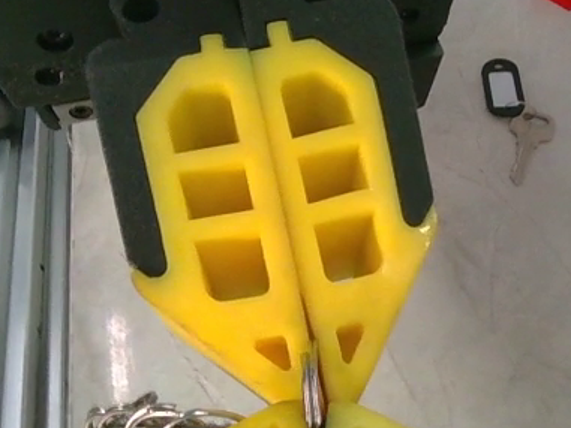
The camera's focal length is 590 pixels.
Prompt: What depth does the camera see point (408, 145) at? Spell it out.
Response: Four inches.

Prompt: Tell me the distance from the camera to point (225, 196). Spell it out.
Response: Four inches.

Prompt: nearer the camera? point (117, 380) or point (183, 276)
Response: Point (183, 276).

Prompt: How long would a straight line from point (278, 99) to point (408, 145) be? Spell it out.
Response: One inch.

Prompt: what depth is point (191, 210) at
Spell it out.
Response: Four inches.

Prompt: does point (98, 277) sit further than 7 inches away from the lens
Response: Yes.

